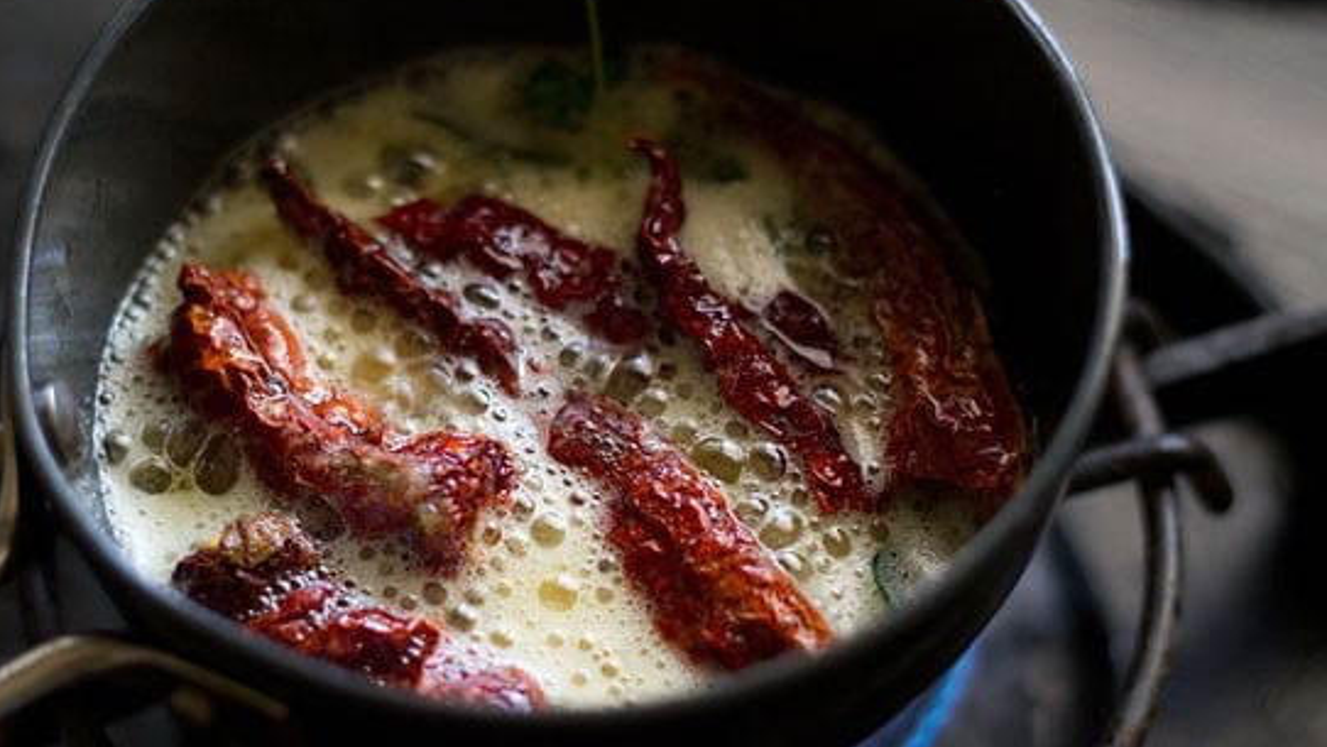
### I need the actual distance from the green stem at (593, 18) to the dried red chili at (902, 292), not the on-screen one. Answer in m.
0.064 metres

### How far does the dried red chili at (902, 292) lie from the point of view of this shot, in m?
0.371 metres

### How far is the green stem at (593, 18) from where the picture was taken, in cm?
39.3 centimetres

